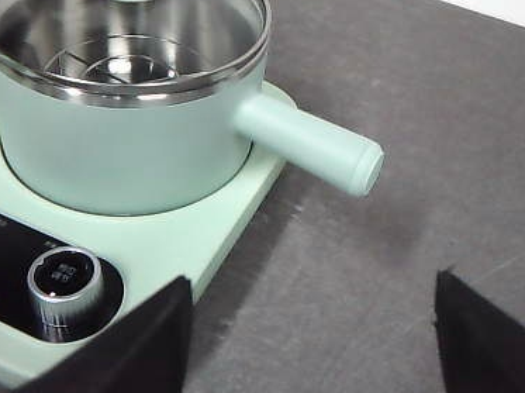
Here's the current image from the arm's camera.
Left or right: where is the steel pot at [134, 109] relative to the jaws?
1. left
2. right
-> 1
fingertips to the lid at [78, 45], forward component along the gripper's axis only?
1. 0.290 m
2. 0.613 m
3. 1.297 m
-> 1
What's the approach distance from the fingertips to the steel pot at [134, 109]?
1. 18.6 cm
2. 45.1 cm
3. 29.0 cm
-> 1
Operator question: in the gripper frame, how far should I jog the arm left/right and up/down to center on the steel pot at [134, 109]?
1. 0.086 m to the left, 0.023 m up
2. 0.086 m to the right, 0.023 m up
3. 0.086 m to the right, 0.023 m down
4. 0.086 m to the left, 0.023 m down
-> 4
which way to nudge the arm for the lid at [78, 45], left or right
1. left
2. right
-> 1
